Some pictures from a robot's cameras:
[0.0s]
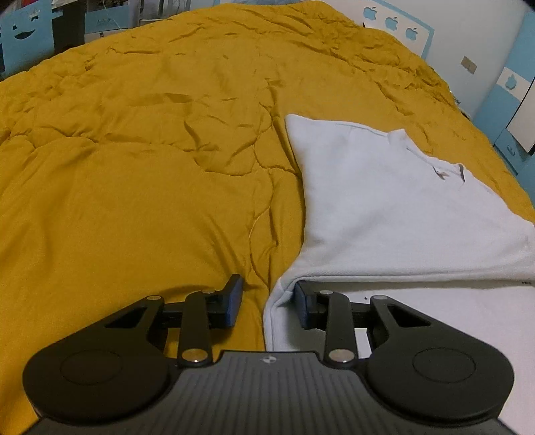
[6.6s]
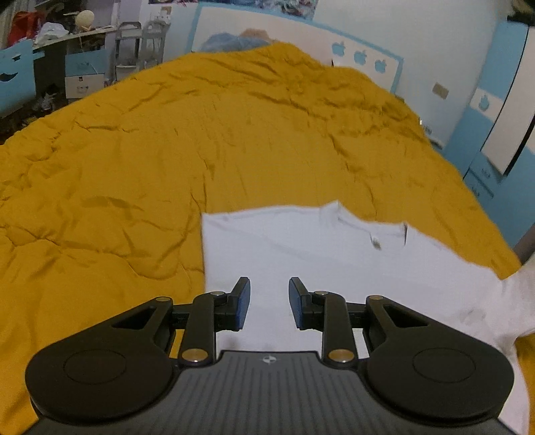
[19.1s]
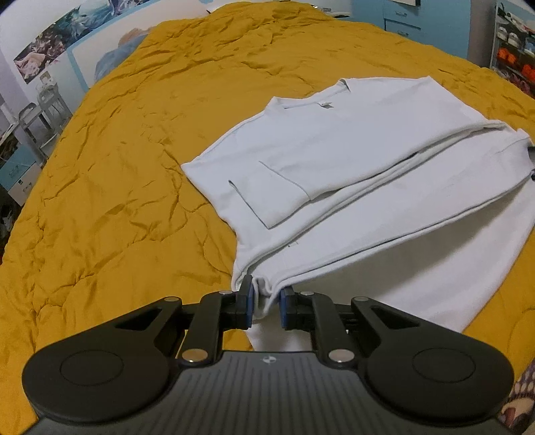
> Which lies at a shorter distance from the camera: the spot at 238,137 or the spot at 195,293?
the spot at 195,293
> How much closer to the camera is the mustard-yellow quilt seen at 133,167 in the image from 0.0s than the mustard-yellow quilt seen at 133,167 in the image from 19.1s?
23cm
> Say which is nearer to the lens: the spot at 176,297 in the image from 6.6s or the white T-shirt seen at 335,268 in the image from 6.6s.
the spot at 176,297 in the image from 6.6s
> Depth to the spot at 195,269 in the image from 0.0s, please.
15cm
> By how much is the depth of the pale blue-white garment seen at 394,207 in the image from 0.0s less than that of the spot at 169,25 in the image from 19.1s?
81cm
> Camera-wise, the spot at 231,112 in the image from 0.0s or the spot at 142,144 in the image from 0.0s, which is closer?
the spot at 142,144 in the image from 0.0s
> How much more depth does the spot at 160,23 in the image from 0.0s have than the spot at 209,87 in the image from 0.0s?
25cm
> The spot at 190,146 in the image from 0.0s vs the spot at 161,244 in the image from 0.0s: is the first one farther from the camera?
yes
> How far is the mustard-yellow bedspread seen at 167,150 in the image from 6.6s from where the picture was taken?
44cm
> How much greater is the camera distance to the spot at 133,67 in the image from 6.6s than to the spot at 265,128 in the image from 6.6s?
61cm
